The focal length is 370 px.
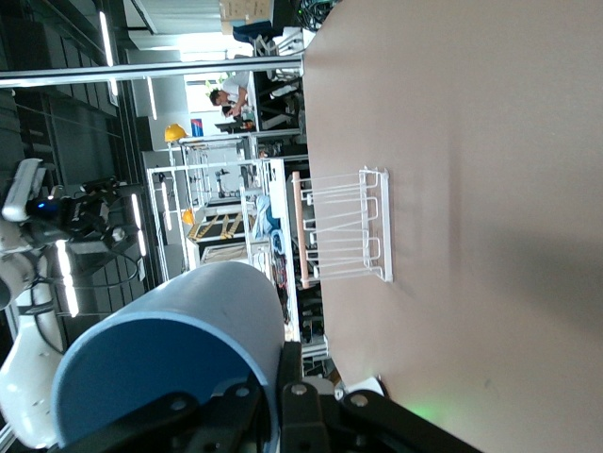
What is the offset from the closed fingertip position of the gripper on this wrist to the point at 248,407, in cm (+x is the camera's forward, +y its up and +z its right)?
(-5.5, 0.6, -0.6)

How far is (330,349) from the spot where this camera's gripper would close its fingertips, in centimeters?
154.3

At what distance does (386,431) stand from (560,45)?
0.382 m

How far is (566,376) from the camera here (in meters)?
0.367

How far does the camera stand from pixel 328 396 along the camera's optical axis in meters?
0.123

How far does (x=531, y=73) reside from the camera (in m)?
0.362

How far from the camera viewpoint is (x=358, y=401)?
108mm

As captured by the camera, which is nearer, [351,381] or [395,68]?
[395,68]

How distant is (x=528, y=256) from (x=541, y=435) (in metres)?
0.207

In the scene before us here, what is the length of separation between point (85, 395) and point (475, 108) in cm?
48.5

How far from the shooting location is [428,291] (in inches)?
25.24

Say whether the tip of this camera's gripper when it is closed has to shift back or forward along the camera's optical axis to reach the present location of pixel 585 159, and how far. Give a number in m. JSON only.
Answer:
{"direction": "forward", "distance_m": 0.153}

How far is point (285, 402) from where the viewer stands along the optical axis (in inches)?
4.35

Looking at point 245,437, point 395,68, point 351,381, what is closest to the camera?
point 245,437

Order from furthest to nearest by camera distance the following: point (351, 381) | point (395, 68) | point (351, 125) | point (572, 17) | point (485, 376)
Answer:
1. point (351, 381)
2. point (351, 125)
3. point (395, 68)
4. point (485, 376)
5. point (572, 17)

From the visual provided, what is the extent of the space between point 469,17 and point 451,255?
318 millimetres

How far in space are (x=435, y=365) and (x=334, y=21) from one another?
2.915 feet

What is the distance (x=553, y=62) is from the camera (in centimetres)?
33.6

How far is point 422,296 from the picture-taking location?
2.182ft

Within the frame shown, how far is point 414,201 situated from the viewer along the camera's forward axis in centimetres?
65.1

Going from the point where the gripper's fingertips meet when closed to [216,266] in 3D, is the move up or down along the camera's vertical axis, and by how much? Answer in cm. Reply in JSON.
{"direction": "up", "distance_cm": 4.2}

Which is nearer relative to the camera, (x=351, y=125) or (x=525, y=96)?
(x=525, y=96)

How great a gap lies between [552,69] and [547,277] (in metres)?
0.205

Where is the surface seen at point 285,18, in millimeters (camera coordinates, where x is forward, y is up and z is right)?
(1279, 740, -67)

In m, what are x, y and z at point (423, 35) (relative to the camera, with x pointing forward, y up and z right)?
(0.547, 0.291, 0.181)

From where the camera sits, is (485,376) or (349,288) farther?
(349,288)

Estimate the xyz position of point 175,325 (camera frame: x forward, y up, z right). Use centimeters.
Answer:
(18.0, -4.8, -6.3)
